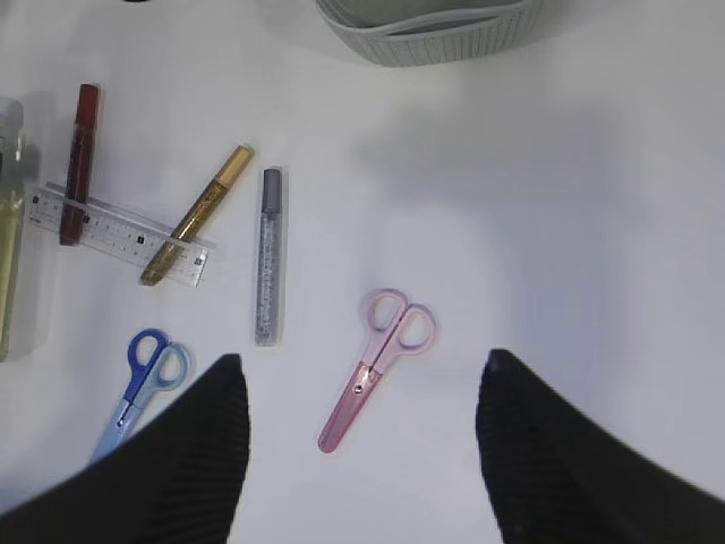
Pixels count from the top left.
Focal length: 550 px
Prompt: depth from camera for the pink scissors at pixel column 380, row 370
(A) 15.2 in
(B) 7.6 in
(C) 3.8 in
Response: A

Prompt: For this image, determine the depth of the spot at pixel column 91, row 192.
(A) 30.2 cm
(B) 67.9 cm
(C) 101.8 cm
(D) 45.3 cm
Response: D

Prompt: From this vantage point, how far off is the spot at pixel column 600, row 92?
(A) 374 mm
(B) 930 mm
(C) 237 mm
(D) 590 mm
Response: A

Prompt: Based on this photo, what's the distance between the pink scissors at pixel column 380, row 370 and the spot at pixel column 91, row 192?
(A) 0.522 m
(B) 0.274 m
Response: B

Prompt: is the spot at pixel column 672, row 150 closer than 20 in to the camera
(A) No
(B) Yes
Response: B

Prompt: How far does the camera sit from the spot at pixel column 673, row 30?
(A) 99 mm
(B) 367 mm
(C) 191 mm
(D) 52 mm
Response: B

